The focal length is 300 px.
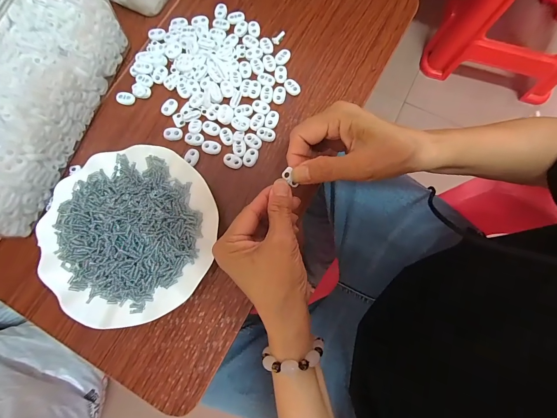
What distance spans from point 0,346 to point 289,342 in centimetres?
73.0

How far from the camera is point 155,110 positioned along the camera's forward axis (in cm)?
36.8

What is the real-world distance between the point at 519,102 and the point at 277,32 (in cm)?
89.0

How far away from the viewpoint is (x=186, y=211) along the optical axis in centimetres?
32.4

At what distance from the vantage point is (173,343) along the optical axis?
0.314 meters

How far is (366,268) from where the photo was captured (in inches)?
17.34

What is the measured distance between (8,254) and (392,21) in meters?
0.552

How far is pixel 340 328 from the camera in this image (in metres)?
0.418

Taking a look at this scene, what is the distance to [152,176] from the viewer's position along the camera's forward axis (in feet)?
1.084

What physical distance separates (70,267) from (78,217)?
5.2cm

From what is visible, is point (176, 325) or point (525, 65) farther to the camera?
point (525, 65)

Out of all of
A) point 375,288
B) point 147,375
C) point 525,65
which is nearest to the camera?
point 147,375

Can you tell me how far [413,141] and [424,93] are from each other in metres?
0.819

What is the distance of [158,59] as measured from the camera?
14.61 inches

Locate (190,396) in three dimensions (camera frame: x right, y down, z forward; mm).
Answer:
(-89, 189, 301)

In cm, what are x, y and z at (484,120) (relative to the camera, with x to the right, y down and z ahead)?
(61.9, -26.6, 89.5)

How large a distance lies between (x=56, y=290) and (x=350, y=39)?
17.57 inches

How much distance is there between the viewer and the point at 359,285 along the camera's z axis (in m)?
0.435

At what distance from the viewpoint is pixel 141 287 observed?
0.304 m

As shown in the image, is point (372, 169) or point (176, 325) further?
point (176, 325)

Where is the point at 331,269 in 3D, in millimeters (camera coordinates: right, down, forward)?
(103, 115, 571)

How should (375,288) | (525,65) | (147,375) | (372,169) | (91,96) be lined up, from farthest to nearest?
(525,65)
(375,288)
(91,96)
(147,375)
(372,169)

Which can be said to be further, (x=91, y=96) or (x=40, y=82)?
(x=91, y=96)
